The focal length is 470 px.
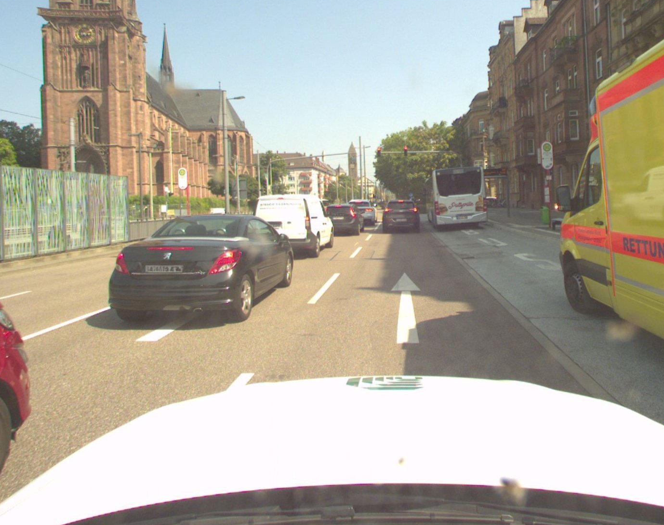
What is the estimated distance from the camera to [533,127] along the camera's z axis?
1604 inches

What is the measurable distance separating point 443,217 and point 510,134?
111 ft

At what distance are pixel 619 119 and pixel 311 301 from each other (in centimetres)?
517

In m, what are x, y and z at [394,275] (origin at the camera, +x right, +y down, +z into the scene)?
(1.33, 0.25, 9.68)

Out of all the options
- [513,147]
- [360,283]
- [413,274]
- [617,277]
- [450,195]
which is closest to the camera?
[617,277]

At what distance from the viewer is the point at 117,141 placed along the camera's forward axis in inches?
3012

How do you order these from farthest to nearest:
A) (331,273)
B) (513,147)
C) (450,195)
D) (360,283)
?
1. (513,147)
2. (450,195)
3. (331,273)
4. (360,283)

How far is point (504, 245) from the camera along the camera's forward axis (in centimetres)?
1423

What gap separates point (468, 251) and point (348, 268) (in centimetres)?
441

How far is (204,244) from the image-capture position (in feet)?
20.0

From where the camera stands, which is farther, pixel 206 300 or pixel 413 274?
pixel 413 274

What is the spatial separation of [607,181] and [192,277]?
4807 mm

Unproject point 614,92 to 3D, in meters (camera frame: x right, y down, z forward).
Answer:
(2.57, -1.50, 3.85)

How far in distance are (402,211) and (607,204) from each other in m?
17.9

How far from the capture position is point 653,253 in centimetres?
354

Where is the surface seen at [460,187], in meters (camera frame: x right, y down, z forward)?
(6.27, -3.52, 21.70)

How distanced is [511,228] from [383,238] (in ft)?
17.8

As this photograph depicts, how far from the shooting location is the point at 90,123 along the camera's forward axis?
77218 mm

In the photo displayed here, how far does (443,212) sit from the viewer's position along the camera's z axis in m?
22.0

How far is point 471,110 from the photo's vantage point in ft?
240

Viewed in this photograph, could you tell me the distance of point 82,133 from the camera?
253 ft

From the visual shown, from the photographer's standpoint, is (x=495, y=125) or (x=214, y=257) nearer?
(x=214, y=257)

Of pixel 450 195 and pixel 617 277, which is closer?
pixel 617 277
